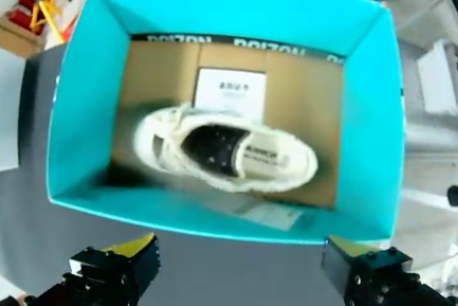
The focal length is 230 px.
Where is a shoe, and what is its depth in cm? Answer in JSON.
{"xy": [236, 154], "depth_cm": 28.3}
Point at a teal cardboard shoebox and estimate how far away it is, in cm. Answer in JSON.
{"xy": [271, 10], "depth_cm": 25.0}
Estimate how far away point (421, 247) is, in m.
0.364
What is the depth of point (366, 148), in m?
0.270
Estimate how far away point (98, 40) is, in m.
0.243
